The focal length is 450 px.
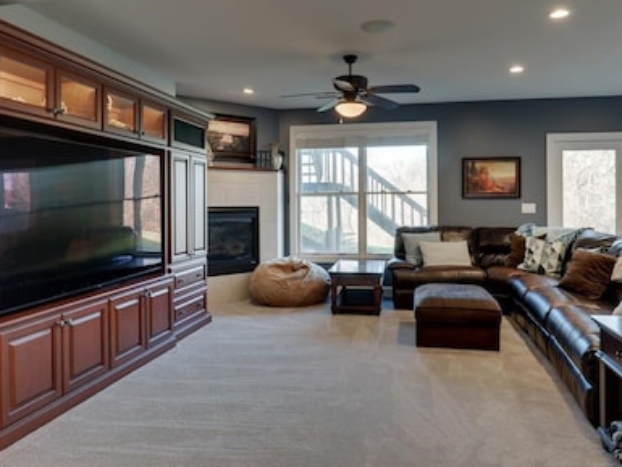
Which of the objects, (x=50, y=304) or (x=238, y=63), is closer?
(x=50, y=304)

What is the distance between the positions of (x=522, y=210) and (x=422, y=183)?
140 cm

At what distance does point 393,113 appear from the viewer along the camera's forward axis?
21.0 ft

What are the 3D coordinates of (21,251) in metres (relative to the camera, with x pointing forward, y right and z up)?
(2.55, -1.61, -0.09)

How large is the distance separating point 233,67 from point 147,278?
7.33ft

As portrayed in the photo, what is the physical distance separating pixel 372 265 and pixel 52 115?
3768mm

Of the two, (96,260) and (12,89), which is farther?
(96,260)

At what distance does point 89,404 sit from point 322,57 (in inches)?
131

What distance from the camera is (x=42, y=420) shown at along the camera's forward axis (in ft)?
8.73

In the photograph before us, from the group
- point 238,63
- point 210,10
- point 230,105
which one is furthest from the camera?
point 230,105

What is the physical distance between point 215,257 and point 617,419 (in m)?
4.45

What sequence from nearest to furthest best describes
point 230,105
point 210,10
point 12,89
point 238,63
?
point 12,89
point 210,10
point 238,63
point 230,105

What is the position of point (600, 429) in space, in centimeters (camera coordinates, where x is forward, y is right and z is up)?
(243, 151, -101)

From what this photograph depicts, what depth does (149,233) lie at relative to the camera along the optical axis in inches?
148

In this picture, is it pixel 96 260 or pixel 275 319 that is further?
pixel 275 319

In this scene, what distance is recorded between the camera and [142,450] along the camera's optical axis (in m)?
2.39

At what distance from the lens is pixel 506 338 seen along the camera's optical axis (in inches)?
166

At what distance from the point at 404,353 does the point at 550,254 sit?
2383 mm

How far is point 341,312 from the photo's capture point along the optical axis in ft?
16.8

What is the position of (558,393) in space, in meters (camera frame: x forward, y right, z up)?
(3.01, 1.60, -1.03)

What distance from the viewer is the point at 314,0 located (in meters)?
2.92

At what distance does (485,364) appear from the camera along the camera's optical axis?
3.54m

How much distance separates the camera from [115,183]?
329 cm
